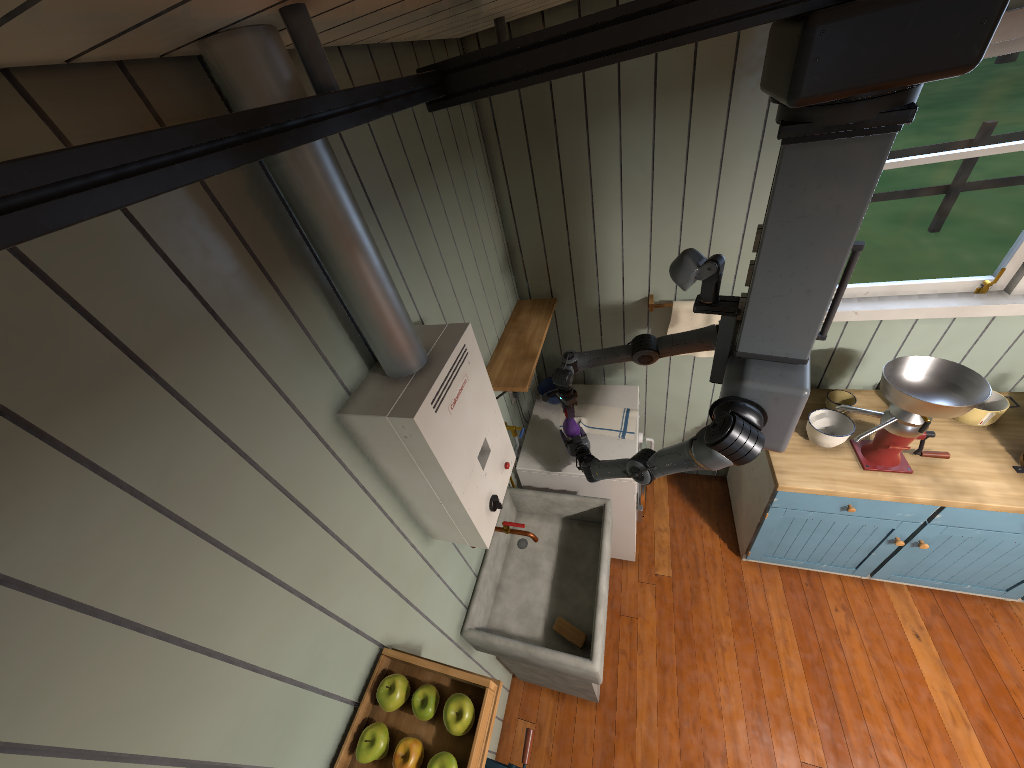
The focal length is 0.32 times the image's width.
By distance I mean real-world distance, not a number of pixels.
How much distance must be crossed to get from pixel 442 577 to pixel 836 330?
1.868m

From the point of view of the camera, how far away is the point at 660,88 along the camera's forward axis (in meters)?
1.187

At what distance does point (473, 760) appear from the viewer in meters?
0.707

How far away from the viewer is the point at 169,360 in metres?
0.484

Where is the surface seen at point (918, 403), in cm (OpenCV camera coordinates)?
(129.9, 6.2, 116.9)

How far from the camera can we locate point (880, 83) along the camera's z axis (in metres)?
0.530

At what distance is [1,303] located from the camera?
35.6cm

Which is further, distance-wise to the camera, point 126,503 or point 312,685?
point 312,685

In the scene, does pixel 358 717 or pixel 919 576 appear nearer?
pixel 358 717

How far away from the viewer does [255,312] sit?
591mm

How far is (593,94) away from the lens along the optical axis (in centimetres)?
124.0

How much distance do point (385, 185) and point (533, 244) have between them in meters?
0.879

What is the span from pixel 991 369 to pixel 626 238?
5.281ft

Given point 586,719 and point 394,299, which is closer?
point 394,299

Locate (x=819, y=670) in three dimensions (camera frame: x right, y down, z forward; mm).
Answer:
(1369, 1276, 1628)

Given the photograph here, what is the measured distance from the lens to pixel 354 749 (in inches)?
30.81

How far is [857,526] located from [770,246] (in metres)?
1.529

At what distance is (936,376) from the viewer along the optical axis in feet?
4.197

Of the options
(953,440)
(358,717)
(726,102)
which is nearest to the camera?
(358,717)

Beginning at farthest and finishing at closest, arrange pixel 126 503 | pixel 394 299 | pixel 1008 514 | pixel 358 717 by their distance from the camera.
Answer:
pixel 1008 514
pixel 358 717
pixel 394 299
pixel 126 503

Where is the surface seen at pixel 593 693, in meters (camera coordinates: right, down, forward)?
(0.348, 1.322, 1.562)

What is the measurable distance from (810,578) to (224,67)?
2.755 metres

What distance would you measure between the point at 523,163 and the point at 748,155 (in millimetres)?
789
